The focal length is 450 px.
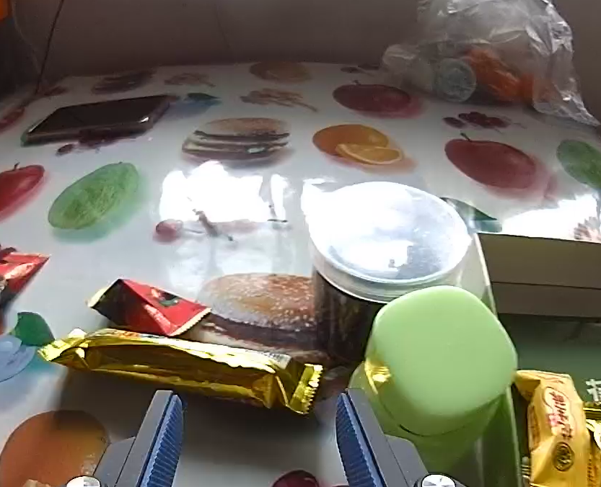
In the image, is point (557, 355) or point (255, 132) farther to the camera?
point (255, 132)

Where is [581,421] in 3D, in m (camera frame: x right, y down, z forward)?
(0.119, 0.069, 0.147)

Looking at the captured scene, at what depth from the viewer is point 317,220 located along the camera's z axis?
19.4cm

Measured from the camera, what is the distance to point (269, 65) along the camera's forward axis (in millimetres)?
541

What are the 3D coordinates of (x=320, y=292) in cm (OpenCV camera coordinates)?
(0.9, 2.2, 20.5)

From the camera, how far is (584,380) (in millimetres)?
186

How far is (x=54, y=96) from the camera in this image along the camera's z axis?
1.770ft

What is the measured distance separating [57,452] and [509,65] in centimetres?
49.6

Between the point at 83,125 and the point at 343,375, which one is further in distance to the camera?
the point at 83,125

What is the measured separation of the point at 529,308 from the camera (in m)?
0.22

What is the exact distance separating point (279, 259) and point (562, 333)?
170mm

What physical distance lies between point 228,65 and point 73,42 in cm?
26.3

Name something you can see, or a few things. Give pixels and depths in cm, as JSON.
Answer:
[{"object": "dark jar", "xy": [379, 256], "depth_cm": 17.6}, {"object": "red wrapper", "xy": [148, 307], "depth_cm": 21.0}]

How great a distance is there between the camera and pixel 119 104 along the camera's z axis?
454 millimetres

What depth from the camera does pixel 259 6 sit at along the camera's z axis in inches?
21.30

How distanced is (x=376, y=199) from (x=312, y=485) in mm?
129

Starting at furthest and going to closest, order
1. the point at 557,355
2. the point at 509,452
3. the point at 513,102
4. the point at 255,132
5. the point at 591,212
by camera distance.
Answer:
the point at 513,102 → the point at 255,132 → the point at 591,212 → the point at 557,355 → the point at 509,452

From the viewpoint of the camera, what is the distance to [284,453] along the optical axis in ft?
0.56
